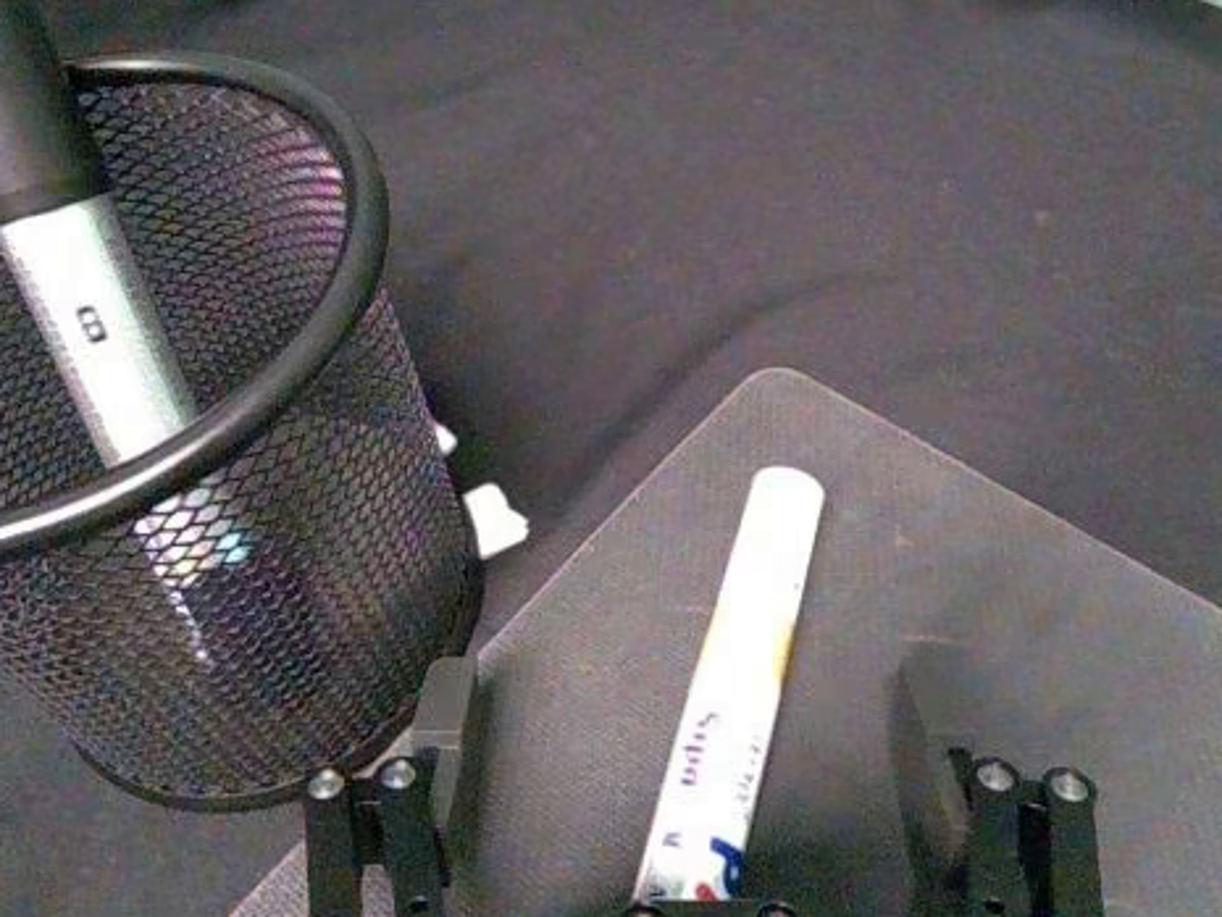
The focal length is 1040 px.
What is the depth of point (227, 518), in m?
0.124
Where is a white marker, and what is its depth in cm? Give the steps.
Position in the image: (708, 797)
Opposite edges: (693, 678), (779, 701)
Size in the image = sqrt((779 - 693)^2 + (701 - 678)^2) = 89 px
True size: about 1.5 cm
Depth = focal length * true size / size in the image = 1040 * 1.5 / 89 = 17.5 cm
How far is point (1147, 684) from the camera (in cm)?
18.7
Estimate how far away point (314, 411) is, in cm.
12.7
